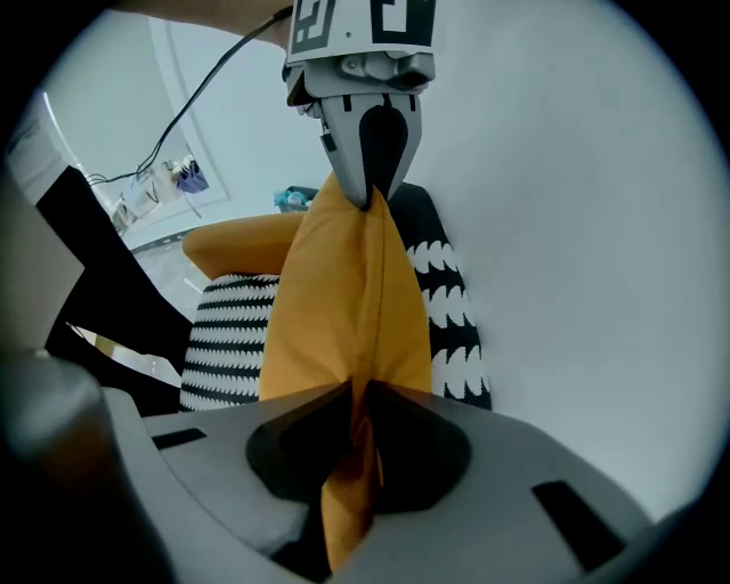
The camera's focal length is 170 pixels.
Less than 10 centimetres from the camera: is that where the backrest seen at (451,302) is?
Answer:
No.
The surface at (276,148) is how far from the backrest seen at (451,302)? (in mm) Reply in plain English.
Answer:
The distance separating the backrest seen at (451,302) and the surface at (276,148) is roughly 1124 millimetres.
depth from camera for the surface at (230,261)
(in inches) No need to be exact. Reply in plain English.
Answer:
Looking through the camera, the surface at (230,261) is about 18 inches away.
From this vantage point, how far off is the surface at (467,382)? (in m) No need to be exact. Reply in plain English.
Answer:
The surface at (467,382) has a depth from the camera of 0.13 metres.
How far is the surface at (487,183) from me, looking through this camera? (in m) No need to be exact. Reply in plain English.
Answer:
The surface at (487,183) appears at a camera distance of 0.14 metres.
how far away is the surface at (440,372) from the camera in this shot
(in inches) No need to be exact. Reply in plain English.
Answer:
The camera is separated from the surface at (440,372) by 6 inches.
